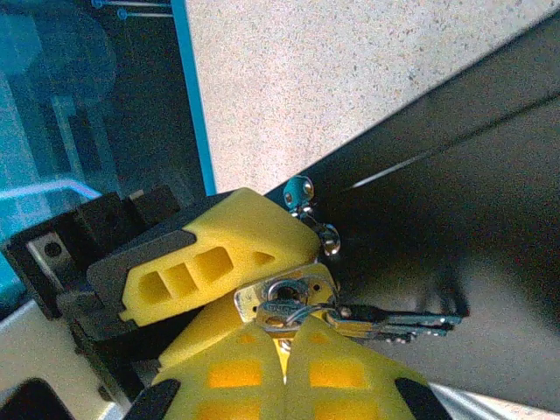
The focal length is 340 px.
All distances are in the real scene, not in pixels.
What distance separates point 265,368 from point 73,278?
0.097m

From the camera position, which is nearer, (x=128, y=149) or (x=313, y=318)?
(x=313, y=318)

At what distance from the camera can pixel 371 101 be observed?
0.321m

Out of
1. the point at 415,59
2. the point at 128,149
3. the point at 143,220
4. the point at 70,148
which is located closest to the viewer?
the point at 143,220

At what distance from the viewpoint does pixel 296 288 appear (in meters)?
0.102

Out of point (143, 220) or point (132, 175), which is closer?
point (143, 220)

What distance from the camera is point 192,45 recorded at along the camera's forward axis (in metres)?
0.622

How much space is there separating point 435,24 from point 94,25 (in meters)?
0.621

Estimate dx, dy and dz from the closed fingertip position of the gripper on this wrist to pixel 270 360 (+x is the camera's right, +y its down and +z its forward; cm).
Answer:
(-0.4, -0.4, -2.3)

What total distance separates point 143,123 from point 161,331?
0.650m

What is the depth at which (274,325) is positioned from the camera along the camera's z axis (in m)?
0.087

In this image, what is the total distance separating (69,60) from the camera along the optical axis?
61.0 cm

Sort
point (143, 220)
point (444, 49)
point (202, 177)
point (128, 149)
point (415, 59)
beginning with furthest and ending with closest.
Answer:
point (202, 177) → point (128, 149) → point (415, 59) → point (444, 49) → point (143, 220)

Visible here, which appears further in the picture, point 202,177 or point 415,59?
point 202,177

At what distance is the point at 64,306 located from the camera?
0.387 feet

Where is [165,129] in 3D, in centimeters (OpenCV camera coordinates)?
(-24.5, -17.7, 72.3)

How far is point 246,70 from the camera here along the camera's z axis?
492 millimetres

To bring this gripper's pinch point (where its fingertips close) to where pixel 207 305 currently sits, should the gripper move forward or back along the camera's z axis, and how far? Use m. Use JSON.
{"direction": "forward", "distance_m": 0.043}

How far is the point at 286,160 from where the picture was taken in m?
0.464

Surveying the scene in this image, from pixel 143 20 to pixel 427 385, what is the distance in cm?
78.6

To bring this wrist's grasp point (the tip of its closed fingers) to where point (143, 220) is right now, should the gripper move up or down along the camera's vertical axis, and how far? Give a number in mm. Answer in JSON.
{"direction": "up", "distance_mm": 32}

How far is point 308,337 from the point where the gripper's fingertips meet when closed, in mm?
15

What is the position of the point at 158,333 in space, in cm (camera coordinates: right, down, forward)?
(-4.9, 4.8, 13.6)

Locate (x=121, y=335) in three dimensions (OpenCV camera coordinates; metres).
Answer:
(-0.059, 0.045, 0.126)

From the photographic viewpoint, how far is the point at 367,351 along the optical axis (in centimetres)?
7.3

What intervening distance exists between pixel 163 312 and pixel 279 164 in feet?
1.268

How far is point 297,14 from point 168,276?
1.188 ft
